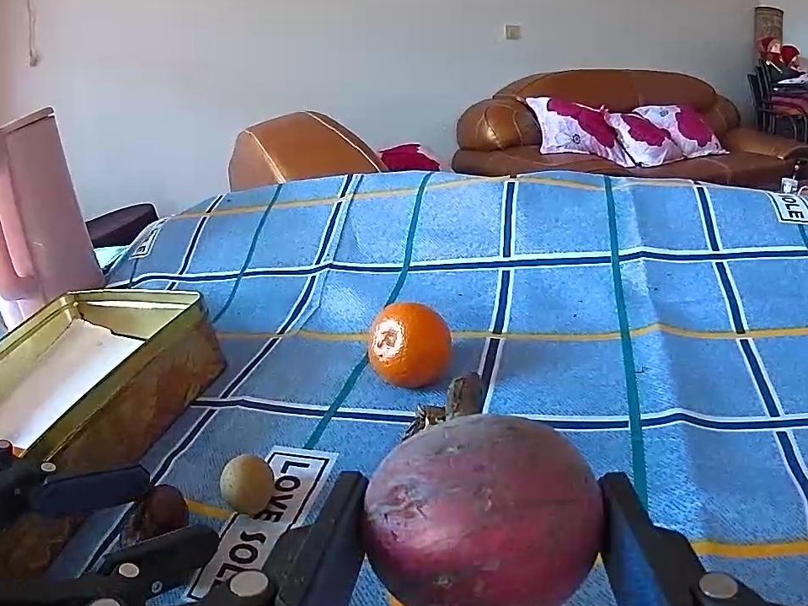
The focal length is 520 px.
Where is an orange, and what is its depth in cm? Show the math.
Position in the image: (410, 337)
Edges: (409, 302), (409, 387)
Size in the image = 387 - 302 = 85 px
True size ≈ 4.5 cm
Distance from the camera = focal length * true size / size in the image = 520 * 4.5 / 85 = 27.5 cm
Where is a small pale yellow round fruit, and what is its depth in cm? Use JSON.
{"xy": [246, 478], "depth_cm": 20.1}
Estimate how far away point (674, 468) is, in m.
0.207
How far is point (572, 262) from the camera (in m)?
0.361
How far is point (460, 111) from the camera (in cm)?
262.1
